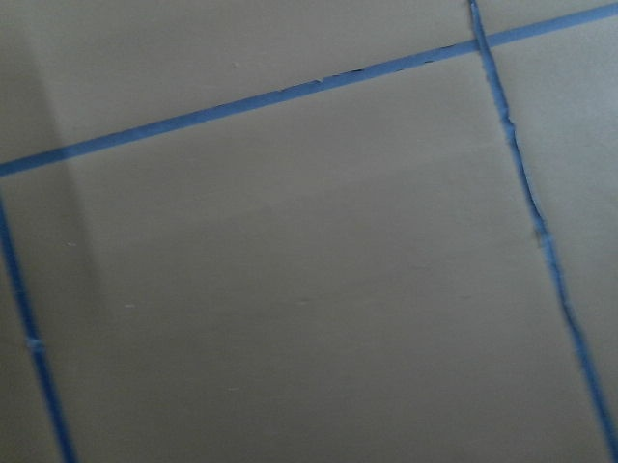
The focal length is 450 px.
Query: Find the depth of the spot at pixel (141, 265).
[a] 66.5 centimeters
[b] 34.5 centimeters
[c] 128.3 centimeters
[d] 247.7 centimeters
Result: [b] 34.5 centimeters
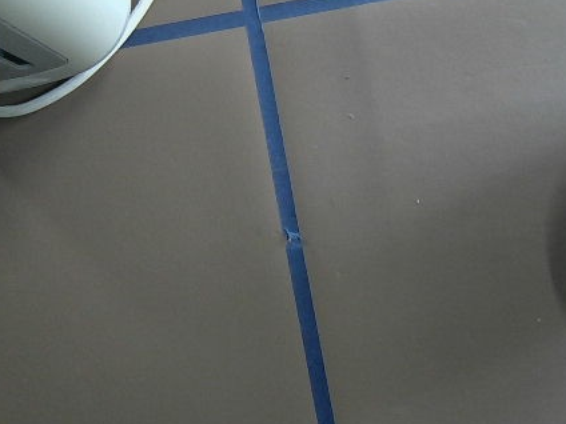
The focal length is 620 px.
Query: Find the depth of the spot at pixel (529, 98).
[a] 158.0 centimeters
[b] 75.7 centimeters
[c] 329.8 centimeters
[d] 36.3 centimeters
Result: [d] 36.3 centimeters
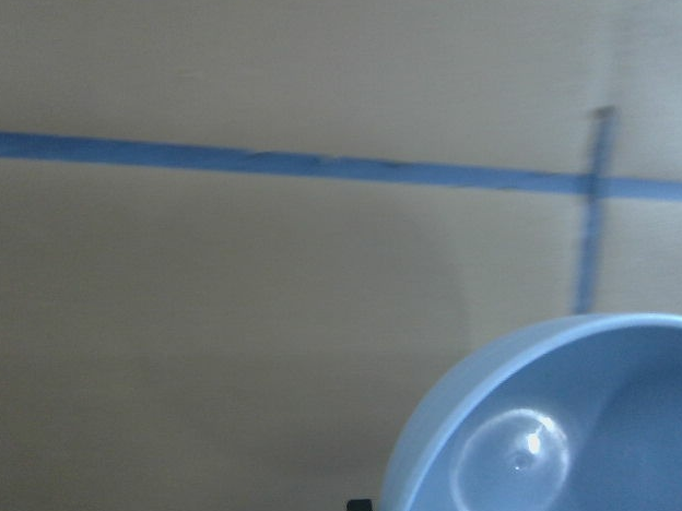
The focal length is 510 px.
Query: Find the depth of the spot at pixel (173, 156).
[a] 44.4 centimeters
[b] 5.7 centimeters
[c] 22.5 centimeters
[d] 11.4 centimeters
Result: [c] 22.5 centimeters
